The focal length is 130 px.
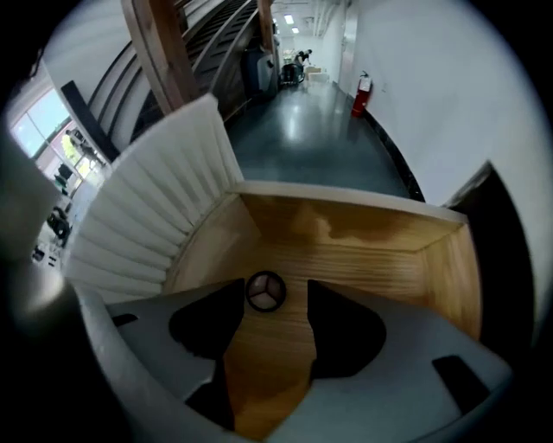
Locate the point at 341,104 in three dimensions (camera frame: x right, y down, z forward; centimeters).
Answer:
(87.6, -150.9, 128.4)

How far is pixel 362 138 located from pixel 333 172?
557mm

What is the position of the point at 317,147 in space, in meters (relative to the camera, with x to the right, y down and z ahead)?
(0.277, -0.466, 0.776)

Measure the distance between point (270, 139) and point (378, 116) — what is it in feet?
3.205

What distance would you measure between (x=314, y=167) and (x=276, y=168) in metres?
0.208

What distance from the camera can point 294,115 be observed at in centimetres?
109.2

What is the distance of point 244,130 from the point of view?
1.004m

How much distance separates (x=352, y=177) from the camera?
61.6 cm

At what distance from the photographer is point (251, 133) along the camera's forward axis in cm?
95.5

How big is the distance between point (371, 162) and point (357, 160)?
10.1 cm

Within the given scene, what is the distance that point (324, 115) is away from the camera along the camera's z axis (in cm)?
106.5

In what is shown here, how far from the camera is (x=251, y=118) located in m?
1.126

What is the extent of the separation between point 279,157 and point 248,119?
2.583 ft

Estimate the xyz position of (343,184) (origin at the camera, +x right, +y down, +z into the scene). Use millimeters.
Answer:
(340, -168, 599)

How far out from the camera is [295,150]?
77.4cm

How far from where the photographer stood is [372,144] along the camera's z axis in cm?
76.5

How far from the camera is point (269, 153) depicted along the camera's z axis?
2.579 feet

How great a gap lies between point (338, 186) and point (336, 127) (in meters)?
0.723
